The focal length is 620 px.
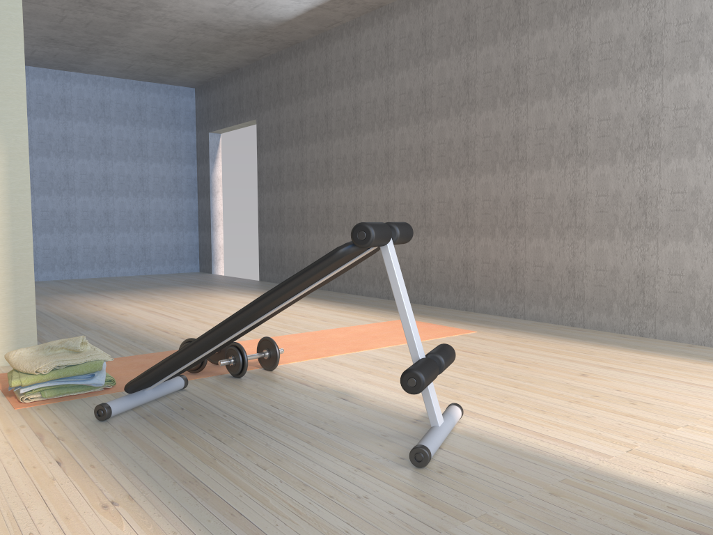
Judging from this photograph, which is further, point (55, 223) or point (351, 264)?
point (55, 223)

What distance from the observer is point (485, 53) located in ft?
15.9

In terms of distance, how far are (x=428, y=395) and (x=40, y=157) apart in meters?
7.63

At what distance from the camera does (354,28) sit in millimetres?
6153

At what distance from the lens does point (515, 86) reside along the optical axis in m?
4.65

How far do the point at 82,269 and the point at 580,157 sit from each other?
22.3 ft

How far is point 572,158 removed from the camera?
4.30m

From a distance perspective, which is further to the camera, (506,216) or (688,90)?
(506,216)

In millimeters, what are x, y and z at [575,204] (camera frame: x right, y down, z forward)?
(1524, -439, 4299)

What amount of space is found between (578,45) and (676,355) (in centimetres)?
217

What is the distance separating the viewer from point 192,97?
9.25 metres

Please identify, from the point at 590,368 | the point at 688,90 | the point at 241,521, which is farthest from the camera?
the point at 688,90

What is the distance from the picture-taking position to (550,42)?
4.39 m

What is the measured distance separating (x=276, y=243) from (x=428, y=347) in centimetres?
422

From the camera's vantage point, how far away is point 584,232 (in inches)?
168

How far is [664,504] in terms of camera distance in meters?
1.63

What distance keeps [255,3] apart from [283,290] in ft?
14.6

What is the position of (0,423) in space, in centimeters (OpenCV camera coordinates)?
(-134, 59, 232)

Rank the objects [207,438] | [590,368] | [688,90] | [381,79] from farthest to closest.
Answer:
[381,79] > [688,90] > [590,368] > [207,438]

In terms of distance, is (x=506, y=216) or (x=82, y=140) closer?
(x=506, y=216)

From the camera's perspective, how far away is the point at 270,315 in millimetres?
2396

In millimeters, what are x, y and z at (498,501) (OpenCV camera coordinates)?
(379, 627, 1653)

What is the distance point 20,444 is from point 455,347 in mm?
2354
